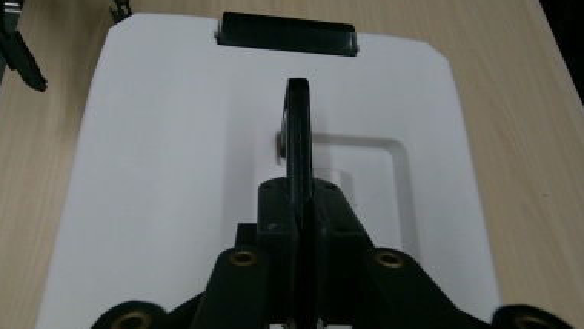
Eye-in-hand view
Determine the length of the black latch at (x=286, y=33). 6.5 centimeters
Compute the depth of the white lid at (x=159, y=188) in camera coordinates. 11.2 centimeters
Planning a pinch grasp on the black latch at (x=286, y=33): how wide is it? 1.4 centimeters
